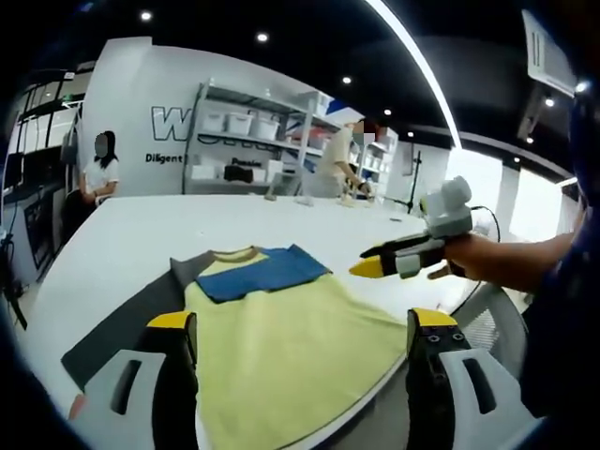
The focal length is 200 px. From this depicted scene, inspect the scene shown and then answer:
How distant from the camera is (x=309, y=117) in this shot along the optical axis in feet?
8.407

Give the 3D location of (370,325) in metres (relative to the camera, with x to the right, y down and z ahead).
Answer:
(0.117, 0.178, 0.306)

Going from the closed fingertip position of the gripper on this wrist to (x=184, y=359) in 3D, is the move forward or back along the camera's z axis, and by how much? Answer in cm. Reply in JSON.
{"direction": "back", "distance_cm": 6.5}

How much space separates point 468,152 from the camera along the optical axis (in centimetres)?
379.8

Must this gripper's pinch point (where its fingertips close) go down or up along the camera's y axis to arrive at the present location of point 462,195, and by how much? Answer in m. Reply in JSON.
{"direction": "up", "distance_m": 0.087}

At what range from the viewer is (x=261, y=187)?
284.2cm

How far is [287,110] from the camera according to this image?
2.596 meters

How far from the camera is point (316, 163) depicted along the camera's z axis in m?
3.640

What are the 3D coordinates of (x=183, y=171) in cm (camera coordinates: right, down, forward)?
(-162.0, -71.9, 223.5)

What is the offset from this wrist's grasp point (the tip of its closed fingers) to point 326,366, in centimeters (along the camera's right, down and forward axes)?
(3.2, 13.8, 9.2)

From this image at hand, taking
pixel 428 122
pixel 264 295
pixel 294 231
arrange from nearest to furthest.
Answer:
1. pixel 264 295
2. pixel 294 231
3. pixel 428 122

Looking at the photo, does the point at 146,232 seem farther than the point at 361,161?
No

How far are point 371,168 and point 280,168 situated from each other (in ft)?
7.714

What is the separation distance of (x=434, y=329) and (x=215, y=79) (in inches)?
123.28

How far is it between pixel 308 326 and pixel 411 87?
4.444 m

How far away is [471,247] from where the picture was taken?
0.618 ft

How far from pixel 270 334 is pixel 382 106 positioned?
5.361 metres

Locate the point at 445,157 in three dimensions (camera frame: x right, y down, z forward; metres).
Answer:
(3.982, -1.891, 4.355)

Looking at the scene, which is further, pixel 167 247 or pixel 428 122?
pixel 428 122

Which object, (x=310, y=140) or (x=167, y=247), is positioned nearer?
(x=167, y=247)

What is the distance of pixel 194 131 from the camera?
1.673 metres

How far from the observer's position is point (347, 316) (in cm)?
32.6

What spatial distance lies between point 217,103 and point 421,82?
11.569ft

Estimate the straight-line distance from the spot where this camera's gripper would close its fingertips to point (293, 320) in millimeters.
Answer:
204

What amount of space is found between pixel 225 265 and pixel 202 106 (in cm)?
202.1

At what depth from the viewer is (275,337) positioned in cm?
25.5

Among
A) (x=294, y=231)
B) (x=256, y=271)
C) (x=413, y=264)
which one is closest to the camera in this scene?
(x=413, y=264)
